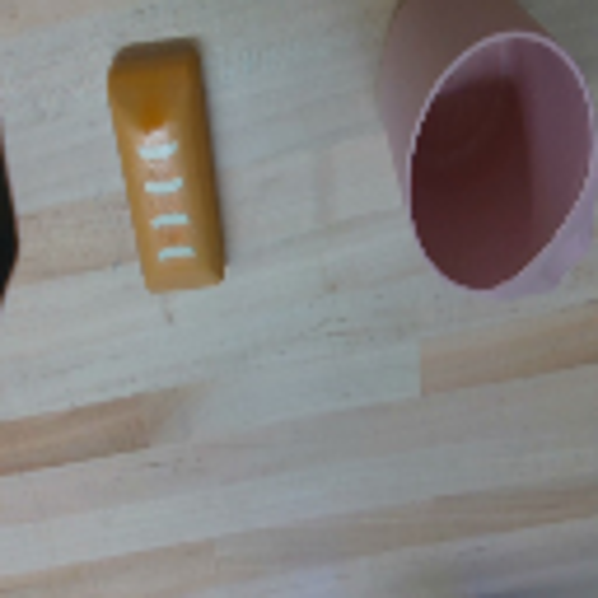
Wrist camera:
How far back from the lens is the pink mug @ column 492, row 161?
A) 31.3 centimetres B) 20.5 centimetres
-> A
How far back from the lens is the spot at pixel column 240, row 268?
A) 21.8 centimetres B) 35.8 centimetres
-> B
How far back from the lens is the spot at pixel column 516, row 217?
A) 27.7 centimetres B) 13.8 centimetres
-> A
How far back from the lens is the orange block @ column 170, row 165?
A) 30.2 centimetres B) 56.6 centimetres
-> A
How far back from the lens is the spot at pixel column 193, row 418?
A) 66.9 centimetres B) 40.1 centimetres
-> B
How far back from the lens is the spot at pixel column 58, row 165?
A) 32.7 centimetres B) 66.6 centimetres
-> A
